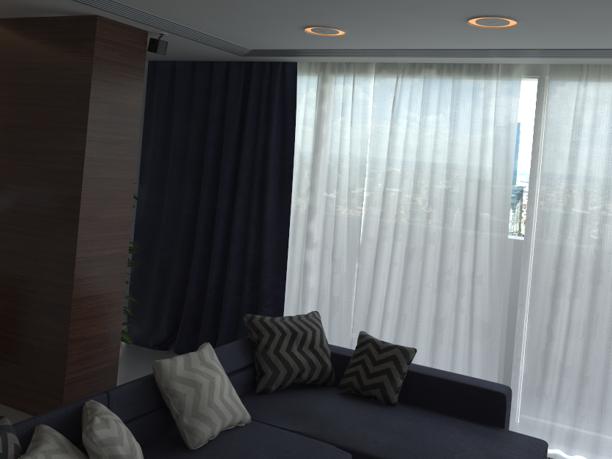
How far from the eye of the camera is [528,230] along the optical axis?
177 inches

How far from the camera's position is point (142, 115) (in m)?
5.86

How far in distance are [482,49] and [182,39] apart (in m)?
2.08

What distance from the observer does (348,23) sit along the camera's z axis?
350cm

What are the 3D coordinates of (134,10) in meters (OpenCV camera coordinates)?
(-1.00, -1.27, 3.67)

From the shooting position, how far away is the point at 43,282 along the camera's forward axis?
421cm

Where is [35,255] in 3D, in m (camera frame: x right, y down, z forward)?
(-1.74, 0.16, 4.24)

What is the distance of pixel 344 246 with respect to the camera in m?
5.11

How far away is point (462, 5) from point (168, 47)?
8.94ft

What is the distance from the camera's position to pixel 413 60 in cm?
451

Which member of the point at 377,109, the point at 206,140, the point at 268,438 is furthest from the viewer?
the point at 206,140

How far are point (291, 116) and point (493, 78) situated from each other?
5.30 feet

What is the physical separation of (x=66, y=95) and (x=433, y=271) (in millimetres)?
2807

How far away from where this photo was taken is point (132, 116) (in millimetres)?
4305

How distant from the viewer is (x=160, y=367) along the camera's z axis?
11.0 feet

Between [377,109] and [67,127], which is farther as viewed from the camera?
[377,109]

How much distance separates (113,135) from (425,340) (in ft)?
8.66

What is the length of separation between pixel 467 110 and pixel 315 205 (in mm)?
1402

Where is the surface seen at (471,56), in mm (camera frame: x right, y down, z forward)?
(1081, -1133, 4118)

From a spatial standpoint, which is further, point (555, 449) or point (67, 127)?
point (555, 449)

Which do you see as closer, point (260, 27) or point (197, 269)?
point (260, 27)

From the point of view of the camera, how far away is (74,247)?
4.07m

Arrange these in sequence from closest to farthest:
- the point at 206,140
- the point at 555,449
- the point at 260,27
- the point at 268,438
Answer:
the point at 268,438, the point at 260,27, the point at 555,449, the point at 206,140
